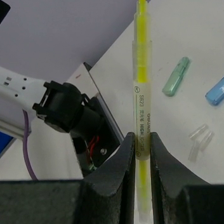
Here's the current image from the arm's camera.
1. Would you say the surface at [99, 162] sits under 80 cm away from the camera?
yes
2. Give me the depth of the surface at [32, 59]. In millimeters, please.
749
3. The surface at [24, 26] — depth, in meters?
0.695
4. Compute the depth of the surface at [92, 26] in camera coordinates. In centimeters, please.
74.3
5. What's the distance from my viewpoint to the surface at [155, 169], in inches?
3.6
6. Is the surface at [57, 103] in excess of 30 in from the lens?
no
